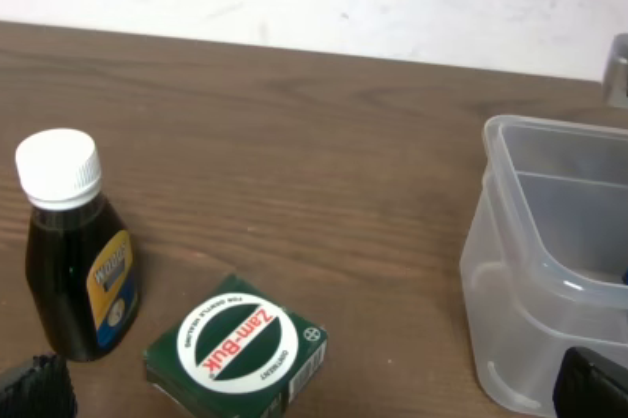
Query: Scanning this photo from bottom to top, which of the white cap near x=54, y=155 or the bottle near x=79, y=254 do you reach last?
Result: the white cap
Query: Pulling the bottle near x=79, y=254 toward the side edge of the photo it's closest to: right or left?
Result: left
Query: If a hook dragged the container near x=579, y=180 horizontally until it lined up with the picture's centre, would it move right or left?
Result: left
